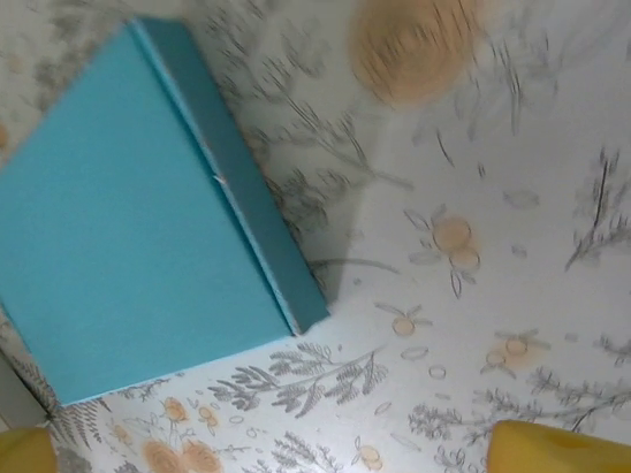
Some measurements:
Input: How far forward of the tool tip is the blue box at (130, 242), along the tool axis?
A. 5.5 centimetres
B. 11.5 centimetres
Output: B
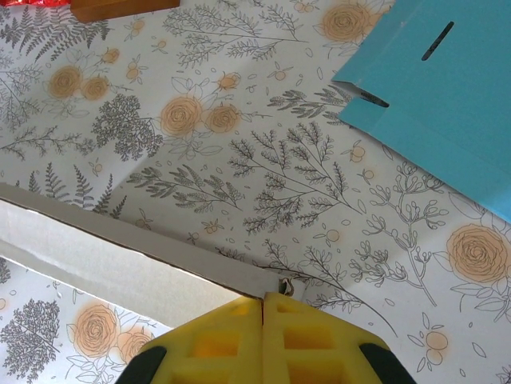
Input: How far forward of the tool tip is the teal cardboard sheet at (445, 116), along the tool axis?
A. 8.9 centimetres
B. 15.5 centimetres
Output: B
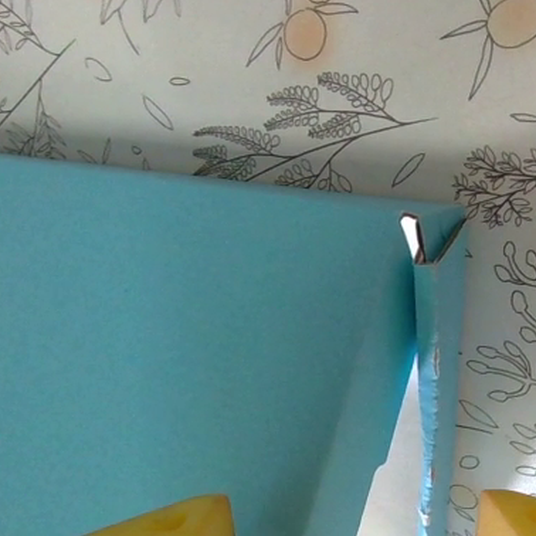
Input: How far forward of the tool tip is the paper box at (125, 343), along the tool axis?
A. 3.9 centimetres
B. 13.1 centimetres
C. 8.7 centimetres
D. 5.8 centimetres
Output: A
